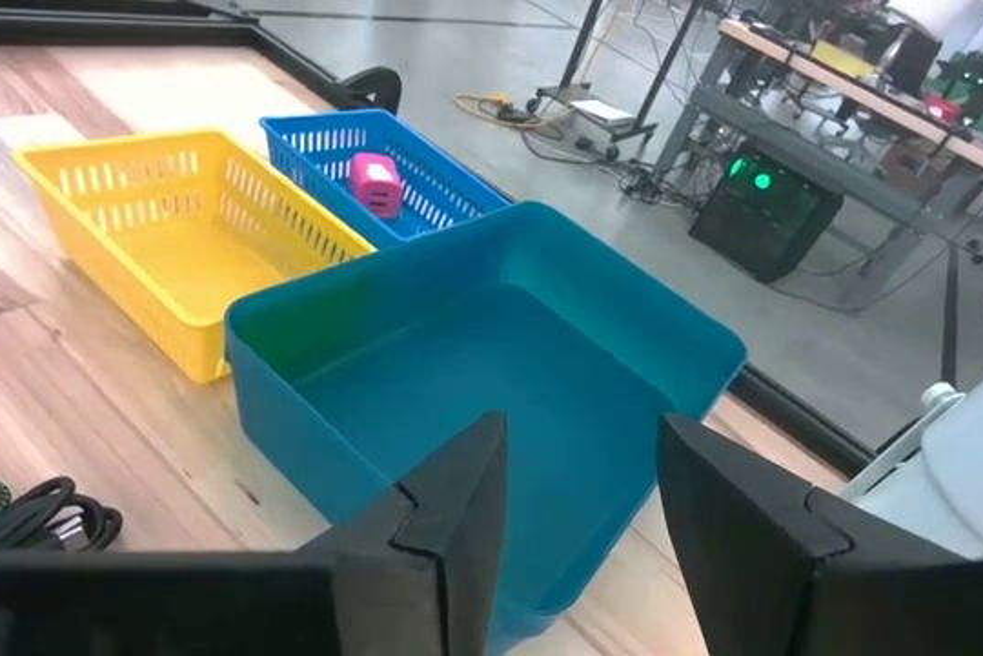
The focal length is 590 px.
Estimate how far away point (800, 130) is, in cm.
271.8
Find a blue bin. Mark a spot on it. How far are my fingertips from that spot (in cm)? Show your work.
Where the fingertips would meet: at (586, 432), depth ≈ 10.9 cm
Blue bin: at (496, 317), depth ≈ 42.2 cm
Ahead = object depth − fingertip depth = 42.2 − 10.9 = 31.3 cm
Right of the fingertips ≈ -3.4 cm
Down from the fingertips ≈ -2.8 cm
Distance = √(ahead² + right² + down²) = √(31.3² + (-3.4)² + (-2.8)²) = 31.6 cm
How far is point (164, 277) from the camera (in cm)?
33.9
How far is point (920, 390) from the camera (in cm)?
250.3
